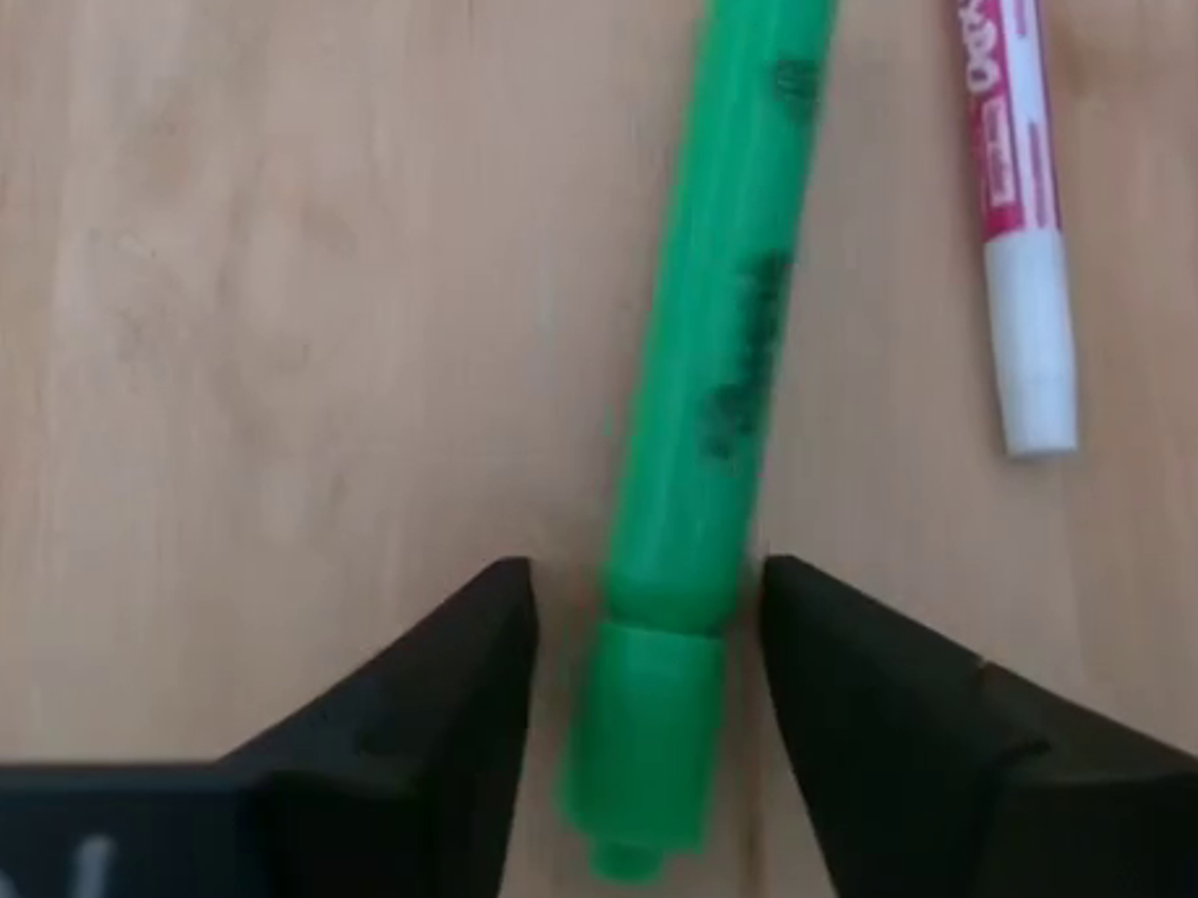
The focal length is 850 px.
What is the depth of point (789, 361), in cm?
11.4
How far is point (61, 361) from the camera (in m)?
0.106
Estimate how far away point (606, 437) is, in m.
0.111
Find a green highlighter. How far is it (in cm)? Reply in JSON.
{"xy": [706, 424], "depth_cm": 9.5}
